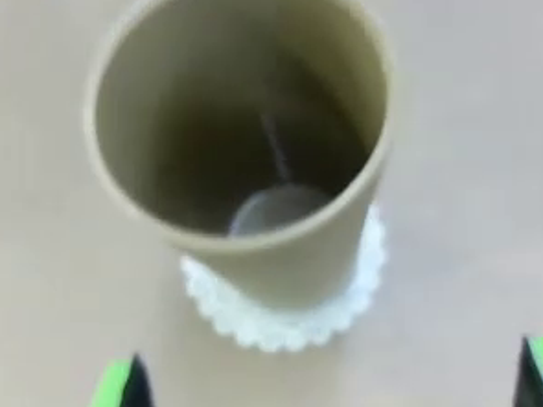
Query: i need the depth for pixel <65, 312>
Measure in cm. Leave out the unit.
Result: 32.6
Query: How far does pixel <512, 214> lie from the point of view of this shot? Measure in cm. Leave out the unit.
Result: 31.7
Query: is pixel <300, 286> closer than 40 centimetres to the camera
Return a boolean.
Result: True
